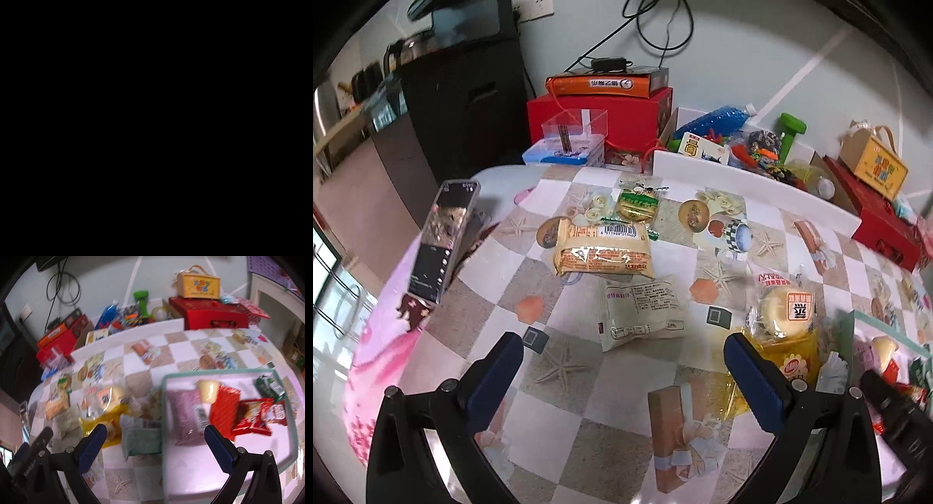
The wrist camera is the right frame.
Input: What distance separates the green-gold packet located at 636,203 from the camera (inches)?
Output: about 10.7 in
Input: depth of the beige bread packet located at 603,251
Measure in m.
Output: about 0.224 m
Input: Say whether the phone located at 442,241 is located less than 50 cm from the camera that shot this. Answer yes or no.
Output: yes
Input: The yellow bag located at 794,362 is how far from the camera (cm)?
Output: about 14.3 cm
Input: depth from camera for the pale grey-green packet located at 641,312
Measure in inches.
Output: about 7.9 in
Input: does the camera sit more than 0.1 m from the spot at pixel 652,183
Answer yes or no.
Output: yes
